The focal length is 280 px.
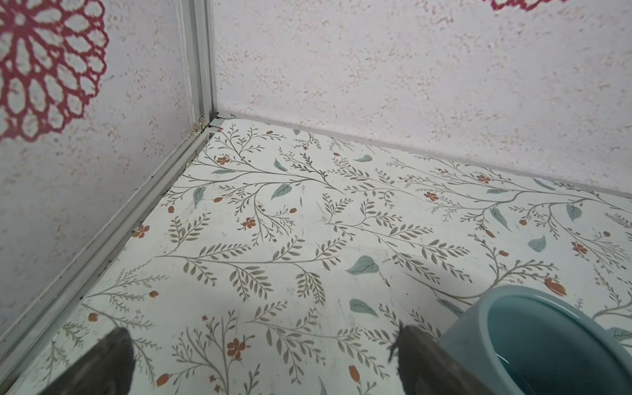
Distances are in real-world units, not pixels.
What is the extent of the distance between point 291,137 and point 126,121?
0.726 ft

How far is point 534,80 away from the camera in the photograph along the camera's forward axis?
40.4 centimetres

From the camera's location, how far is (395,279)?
27.3 cm

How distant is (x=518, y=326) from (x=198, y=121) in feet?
1.513

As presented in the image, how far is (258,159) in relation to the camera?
14.33 inches

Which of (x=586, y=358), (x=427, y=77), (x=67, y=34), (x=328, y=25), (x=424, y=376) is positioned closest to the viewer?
(x=424, y=376)

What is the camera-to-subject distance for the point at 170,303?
0.704ft

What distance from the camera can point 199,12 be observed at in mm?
363

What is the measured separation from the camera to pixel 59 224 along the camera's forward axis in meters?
0.244

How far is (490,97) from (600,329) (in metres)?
0.320

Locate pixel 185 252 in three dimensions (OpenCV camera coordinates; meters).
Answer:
(-0.123, 0.048, 0.250)

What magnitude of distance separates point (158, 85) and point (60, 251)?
224mm

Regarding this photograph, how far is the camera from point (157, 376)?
181mm

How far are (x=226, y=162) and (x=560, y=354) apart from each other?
32.7 cm

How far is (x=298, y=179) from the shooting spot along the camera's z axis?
35.0cm

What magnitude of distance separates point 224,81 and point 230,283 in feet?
1.103

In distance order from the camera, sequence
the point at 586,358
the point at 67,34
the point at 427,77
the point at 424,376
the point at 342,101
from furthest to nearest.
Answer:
the point at 342,101 > the point at 427,77 > the point at 67,34 > the point at 586,358 > the point at 424,376

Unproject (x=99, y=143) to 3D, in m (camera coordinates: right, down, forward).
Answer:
(-0.238, -0.055, 0.271)

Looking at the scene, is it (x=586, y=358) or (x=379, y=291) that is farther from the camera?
(x=379, y=291)

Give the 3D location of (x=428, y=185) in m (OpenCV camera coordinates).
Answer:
(0.137, -0.015, 0.381)

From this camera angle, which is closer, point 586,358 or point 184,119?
point 586,358

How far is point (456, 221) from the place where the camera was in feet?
1.124

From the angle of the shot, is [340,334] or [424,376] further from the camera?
[340,334]
